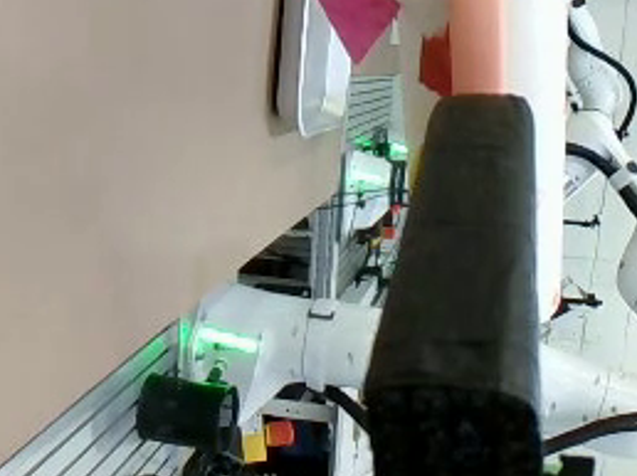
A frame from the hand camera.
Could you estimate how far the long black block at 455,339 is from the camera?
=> 96 millimeters.
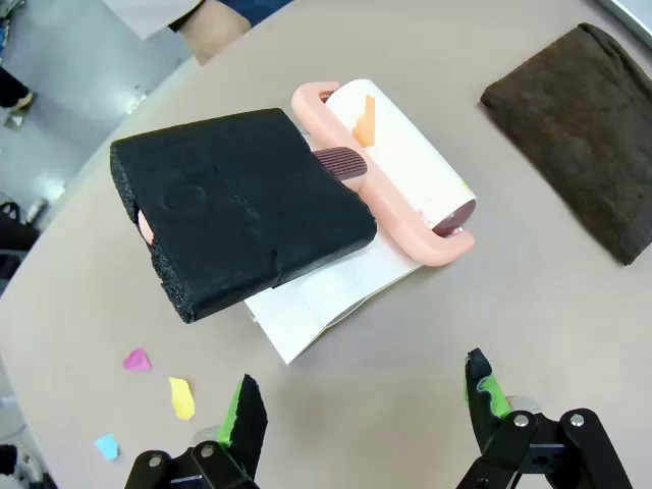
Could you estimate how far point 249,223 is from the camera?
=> 132 millimeters.
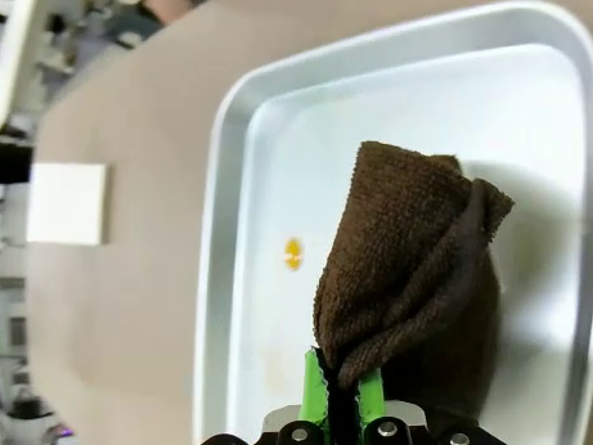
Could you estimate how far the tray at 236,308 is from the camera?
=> 384 millimeters.
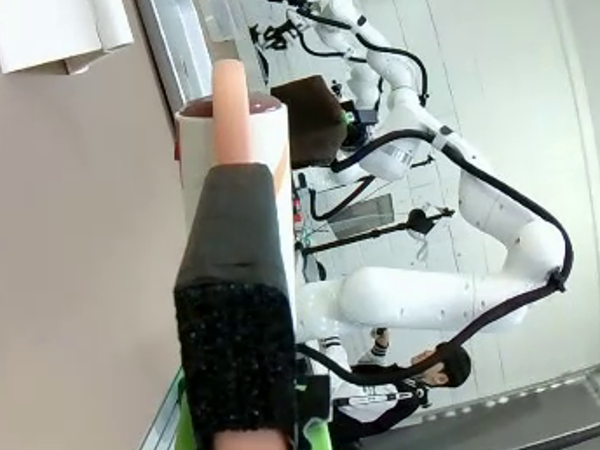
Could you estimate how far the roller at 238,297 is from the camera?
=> 97 millimeters.
